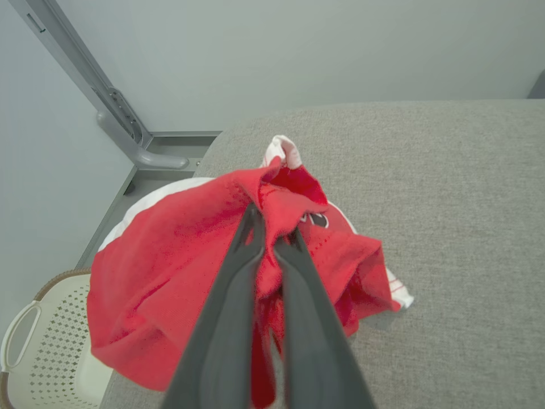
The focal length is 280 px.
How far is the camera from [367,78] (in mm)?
577

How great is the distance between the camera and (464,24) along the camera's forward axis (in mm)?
464

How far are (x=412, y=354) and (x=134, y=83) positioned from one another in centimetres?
80.5

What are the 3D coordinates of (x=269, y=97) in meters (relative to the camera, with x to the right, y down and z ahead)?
(-0.007, -0.259, 0.661)

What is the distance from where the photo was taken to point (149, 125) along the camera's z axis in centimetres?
82.3

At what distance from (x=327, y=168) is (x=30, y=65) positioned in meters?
0.60

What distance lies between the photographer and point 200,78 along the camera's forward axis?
25.58 inches

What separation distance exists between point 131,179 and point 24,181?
0.29 m

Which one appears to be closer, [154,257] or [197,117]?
[154,257]

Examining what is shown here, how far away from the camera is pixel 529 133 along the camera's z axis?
252 mm

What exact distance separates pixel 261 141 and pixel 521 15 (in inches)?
19.44

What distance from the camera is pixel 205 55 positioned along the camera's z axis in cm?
59.9

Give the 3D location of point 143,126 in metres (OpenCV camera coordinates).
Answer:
(-0.399, -0.242, 0.831)

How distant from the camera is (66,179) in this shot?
0.56 metres

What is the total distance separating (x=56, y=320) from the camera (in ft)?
1.68

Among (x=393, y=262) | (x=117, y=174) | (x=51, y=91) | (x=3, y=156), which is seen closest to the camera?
(x=393, y=262)

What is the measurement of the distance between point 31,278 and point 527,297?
0.70 metres

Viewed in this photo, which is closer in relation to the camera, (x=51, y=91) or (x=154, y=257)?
(x=154, y=257)

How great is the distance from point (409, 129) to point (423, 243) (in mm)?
131

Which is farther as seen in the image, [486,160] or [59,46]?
[59,46]

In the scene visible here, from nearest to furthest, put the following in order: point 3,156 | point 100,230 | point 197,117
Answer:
1. point 3,156
2. point 100,230
3. point 197,117

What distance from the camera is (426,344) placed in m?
0.18

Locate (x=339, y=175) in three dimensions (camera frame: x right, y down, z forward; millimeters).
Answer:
(63, -28, 264)
